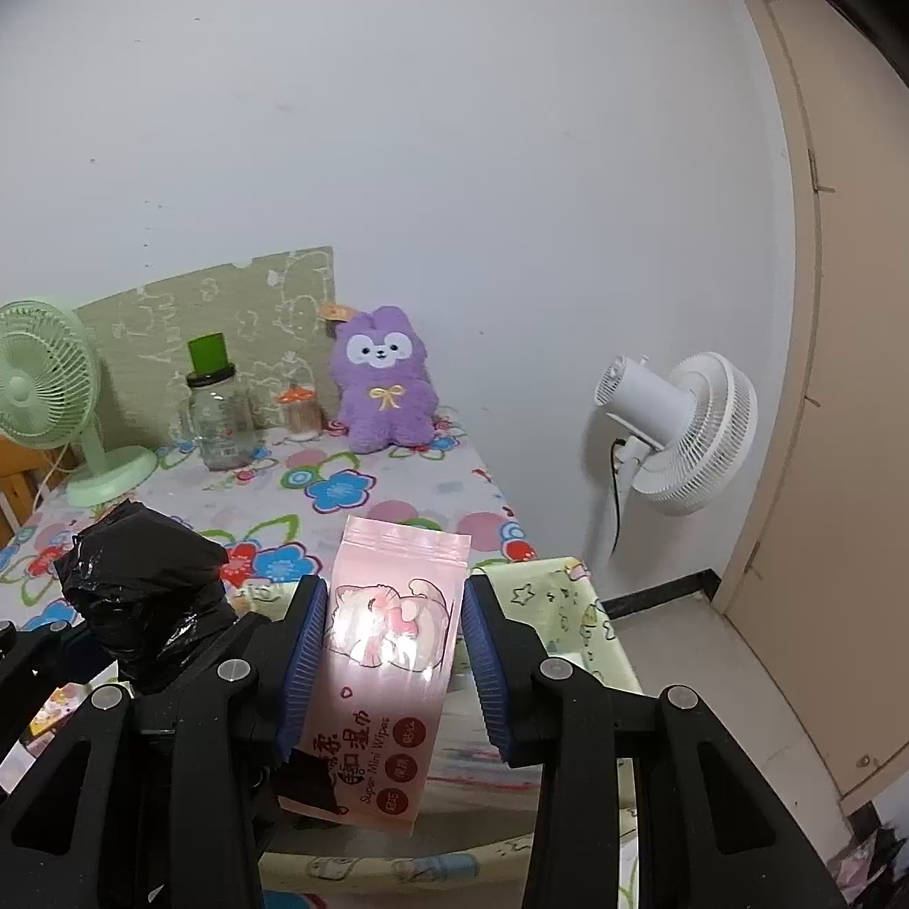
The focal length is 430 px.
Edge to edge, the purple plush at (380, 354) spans 12.2 cm.
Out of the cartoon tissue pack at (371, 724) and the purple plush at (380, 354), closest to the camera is the cartoon tissue pack.
